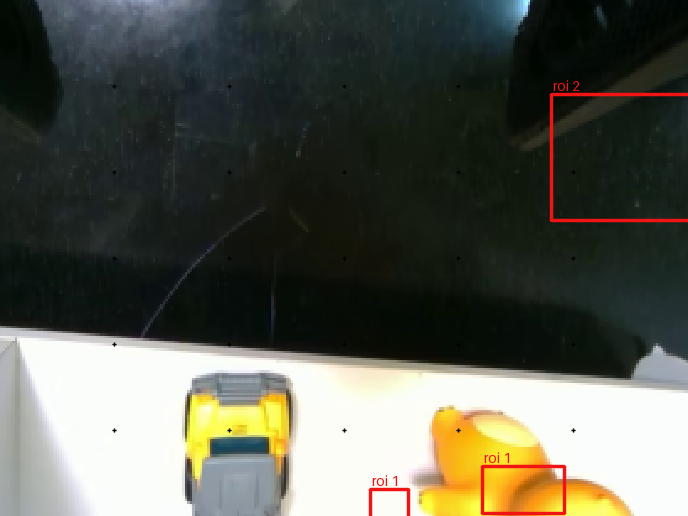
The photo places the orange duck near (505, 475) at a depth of 10.6 inches.
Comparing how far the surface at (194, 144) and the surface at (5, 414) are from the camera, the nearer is the surface at (5, 414).
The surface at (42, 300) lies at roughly 13.3 inches from the camera.
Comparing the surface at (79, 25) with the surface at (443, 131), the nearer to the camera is the surface at (79, 25).
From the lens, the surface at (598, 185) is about 16.1 inches away.
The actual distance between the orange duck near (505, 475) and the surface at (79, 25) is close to 15.0 inches.
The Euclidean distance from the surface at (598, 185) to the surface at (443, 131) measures 5.9 inches.
